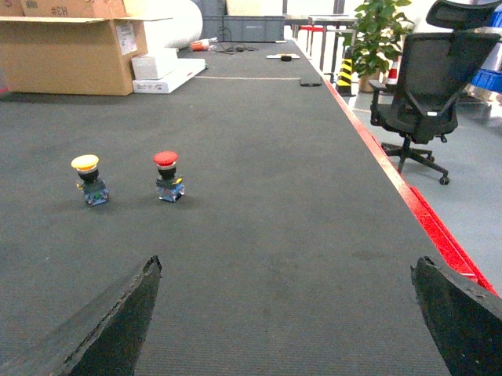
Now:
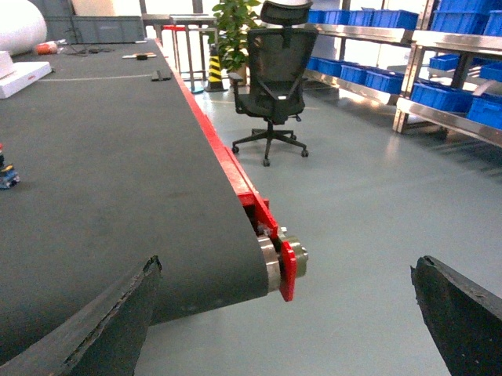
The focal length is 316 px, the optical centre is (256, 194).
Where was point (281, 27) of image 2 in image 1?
[451, 30]
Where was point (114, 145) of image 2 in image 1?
[275, 162]
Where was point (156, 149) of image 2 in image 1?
[323, 175]
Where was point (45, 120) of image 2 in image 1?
[202, 121]
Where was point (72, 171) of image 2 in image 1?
[235, 190]
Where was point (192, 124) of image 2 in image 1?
[359, 146]
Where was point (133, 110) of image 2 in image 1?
[288, 120]
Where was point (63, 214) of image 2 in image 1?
[232, 253]
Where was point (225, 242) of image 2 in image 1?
hidden
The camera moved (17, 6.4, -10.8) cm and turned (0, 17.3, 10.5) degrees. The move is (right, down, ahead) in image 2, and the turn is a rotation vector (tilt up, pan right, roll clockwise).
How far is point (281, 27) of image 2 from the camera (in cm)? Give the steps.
Same point in image 1: (451, 30)
Lens distortion: small
With the camera's turn undone = (451, 30) rotated by (0, -17.3, -10.5) degrees = (309, 27)
Shift in x = 309 - 281 = 28 px
Pixels from centre = 309 - 256 = 53 px
Depth = (focal length × move right - pixels from centre × move ahead) / shift = (316 × 17 - 53 × (-10.8)) / 28 = (5372 - (-572.4)) / 28 = 5944.4 / 28 = 212.3 cm
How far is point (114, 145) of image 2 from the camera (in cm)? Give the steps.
Same point in image 1: (275, 162)
Lens distortion: small
With the camera's turn undone = (275, 162) rotated by (0, -17.3, -10.5) degrees = (172, 167)
Shift in x = 172 - 114 = 58 px
Pixels from centre = 172 - 256 = -84 px
Depth = (focal length × move right - pixels from centre × move ahead) / shift = (316 × 17 - (-84) × (-10.8)) / 58 = (5372 - 907.2) / 58 = 4464.8 / 58 = 77.0 cm
